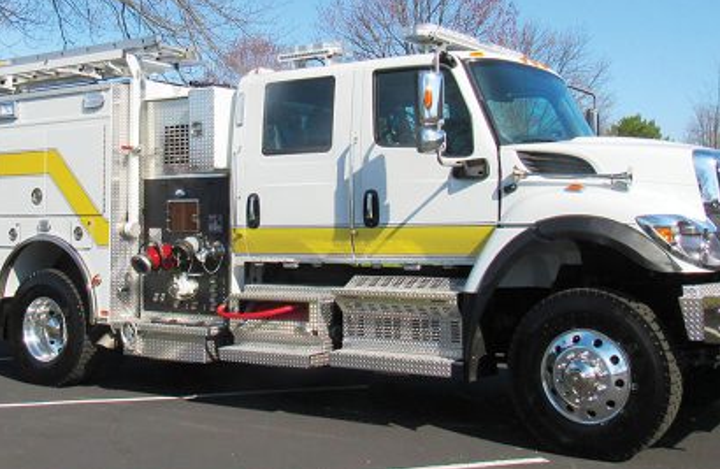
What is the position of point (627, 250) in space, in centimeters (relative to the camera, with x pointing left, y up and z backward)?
(-163, -10, -563)

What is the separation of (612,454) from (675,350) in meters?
0.77

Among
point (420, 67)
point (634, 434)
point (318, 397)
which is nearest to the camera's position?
point (634, 434)

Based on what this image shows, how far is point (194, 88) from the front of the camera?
8051 millimetres

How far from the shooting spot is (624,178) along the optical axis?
19.3ft

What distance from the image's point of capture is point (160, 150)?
327 inches

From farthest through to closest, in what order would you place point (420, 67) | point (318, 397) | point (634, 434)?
point (318, 397) > point (420, 67) > point (634, 434)

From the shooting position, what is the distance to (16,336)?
8970 mm

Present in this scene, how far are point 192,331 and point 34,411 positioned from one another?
140cm

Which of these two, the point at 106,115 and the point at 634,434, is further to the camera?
the point at 106,115

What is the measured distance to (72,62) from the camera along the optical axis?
28.7 feet

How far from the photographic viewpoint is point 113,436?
671 cm

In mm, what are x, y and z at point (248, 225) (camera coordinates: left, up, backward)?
(907, 72, -7591)

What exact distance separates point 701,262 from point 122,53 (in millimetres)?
5364

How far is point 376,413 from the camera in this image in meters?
7.42

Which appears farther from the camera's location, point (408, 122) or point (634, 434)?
point (408, 122)

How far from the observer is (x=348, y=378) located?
29.9ft

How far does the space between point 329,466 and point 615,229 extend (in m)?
2.30

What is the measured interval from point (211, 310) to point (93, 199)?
1.55 metres

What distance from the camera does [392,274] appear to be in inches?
275

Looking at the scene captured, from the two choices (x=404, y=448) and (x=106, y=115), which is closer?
(x=404, y=448)

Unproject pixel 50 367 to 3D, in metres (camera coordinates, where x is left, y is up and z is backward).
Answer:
(2.87, -1.24, -8.71)

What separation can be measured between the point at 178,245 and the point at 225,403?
141 cm
